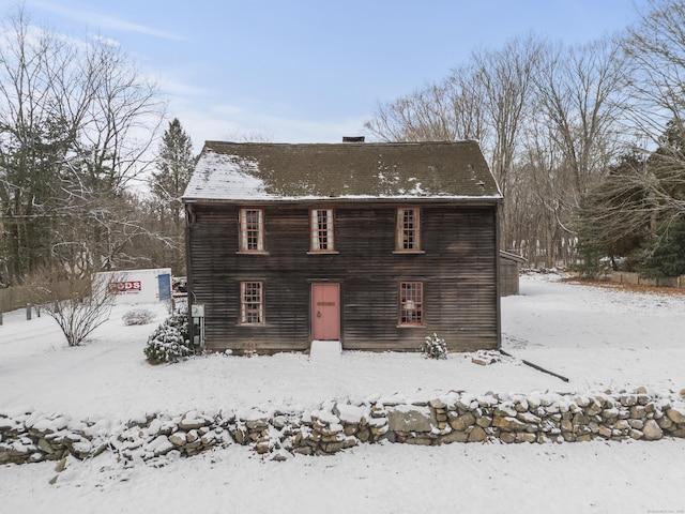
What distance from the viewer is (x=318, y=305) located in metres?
13.0

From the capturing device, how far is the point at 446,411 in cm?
864

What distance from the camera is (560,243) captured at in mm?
50844

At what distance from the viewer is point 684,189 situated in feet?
76.2

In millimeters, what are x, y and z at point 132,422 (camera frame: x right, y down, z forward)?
(-4848, 3812, 8180)

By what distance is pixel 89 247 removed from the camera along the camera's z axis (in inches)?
955

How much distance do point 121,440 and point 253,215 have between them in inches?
302

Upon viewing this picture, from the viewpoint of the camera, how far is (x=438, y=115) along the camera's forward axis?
3431cm

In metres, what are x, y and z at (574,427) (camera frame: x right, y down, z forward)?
(5.64, 4.15, 8.63)

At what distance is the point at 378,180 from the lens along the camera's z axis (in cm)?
1346

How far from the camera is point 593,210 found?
25969 millimetres

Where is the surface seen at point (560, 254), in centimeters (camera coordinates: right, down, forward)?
(3339, -41, 5441)

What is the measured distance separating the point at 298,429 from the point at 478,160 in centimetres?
1191

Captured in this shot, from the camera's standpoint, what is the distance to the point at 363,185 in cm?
1316

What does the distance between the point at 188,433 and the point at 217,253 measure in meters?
6.32

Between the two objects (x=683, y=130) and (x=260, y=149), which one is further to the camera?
(x=683, y=130)

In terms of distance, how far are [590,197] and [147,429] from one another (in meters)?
33.9

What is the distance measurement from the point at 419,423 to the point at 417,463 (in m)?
0.86

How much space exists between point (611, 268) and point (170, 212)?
1685 inches

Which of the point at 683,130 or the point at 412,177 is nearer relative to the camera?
the point at 412,177

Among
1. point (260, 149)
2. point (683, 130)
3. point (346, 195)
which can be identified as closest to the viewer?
point (346, 195)

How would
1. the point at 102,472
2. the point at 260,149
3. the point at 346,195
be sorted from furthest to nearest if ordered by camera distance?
1. the point at 260,149
2. the point at 346,195
3. the point at 102,472
